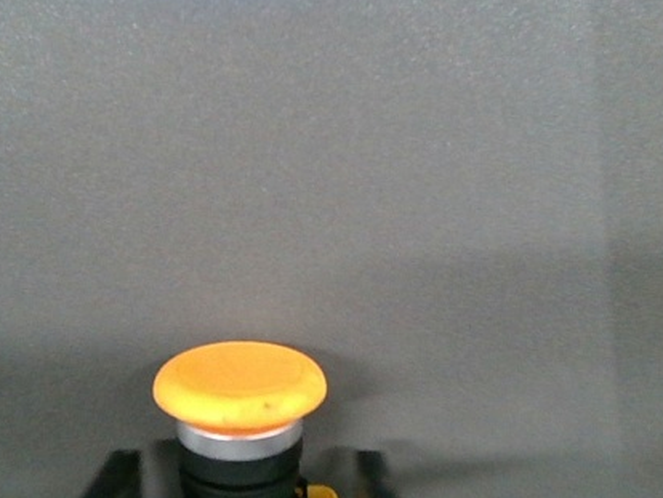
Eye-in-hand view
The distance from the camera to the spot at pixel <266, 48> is 15.0 centimeters.
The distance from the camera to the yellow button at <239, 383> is 13.9 centimeters.
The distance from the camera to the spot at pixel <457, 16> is 15.2 centimeters.
